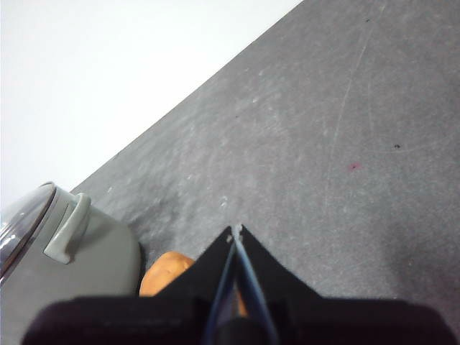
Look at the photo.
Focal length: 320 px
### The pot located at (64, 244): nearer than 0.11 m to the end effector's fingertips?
No

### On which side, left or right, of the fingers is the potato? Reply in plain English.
Looks like left.

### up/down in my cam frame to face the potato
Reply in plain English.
Should be down.

